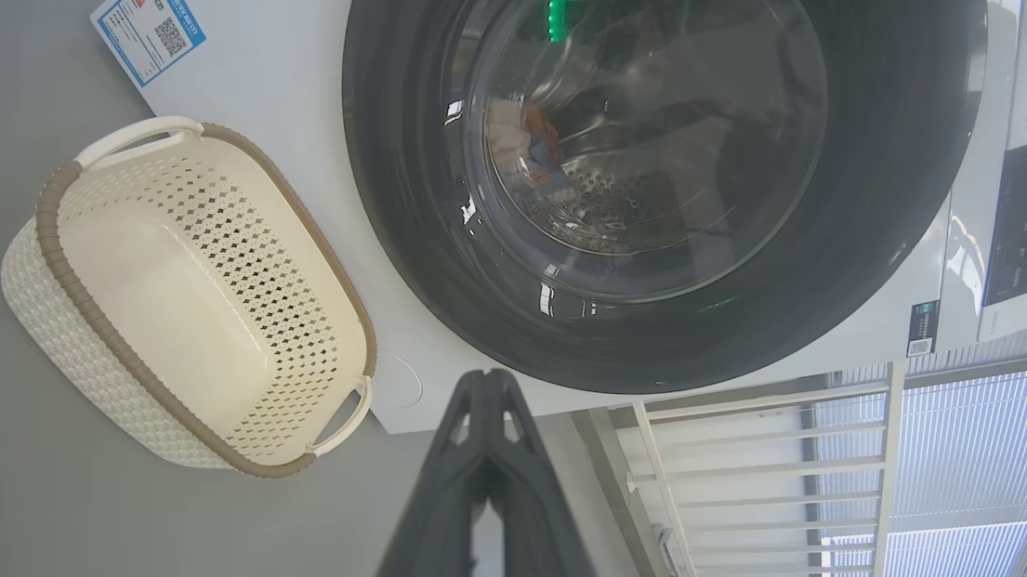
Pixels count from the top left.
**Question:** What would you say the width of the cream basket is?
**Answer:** about 291 mm

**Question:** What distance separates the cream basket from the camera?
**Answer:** about 465 mm

